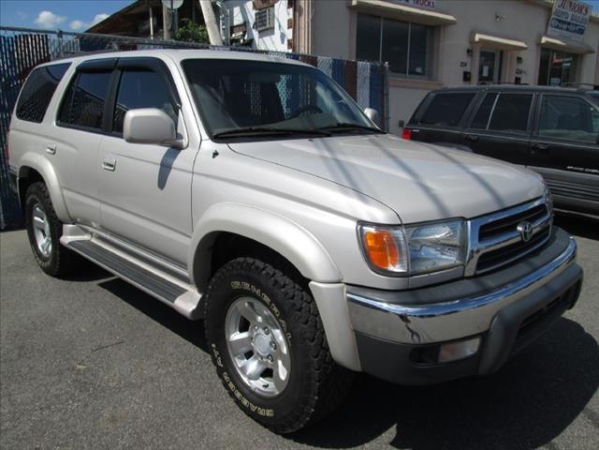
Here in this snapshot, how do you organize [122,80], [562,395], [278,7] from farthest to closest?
[278,7] → [122,80] → [562,395]

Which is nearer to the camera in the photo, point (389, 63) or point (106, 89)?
point (106, 89)

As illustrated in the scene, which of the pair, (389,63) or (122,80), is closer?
(122,80)

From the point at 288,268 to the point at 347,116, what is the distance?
1.77 m

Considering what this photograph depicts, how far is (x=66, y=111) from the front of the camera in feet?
14.6

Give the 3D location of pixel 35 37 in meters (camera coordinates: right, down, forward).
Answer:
(-3.47, -2.45, 6.89)

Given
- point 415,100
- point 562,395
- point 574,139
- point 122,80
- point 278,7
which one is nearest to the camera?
point 562,395

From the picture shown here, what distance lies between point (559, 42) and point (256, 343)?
18.4m

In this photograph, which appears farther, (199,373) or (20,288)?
(20,288)

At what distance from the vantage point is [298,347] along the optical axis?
237cm

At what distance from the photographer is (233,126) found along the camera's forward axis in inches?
123

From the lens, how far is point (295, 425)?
2.51 metres

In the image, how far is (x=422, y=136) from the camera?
7.68 m

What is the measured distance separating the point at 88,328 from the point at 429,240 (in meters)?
2.80

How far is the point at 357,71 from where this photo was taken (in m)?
9.21

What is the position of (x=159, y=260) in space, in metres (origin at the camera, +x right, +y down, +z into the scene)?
(-0.91, 0.23, 3.40)

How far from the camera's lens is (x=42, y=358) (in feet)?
11.4

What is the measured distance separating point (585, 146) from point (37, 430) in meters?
6.11

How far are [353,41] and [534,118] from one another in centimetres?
619

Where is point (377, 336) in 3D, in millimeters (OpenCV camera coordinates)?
(317, 449, 2125)

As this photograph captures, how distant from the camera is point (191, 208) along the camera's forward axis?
294 cm

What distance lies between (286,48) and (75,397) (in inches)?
378

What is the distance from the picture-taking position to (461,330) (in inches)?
84.4
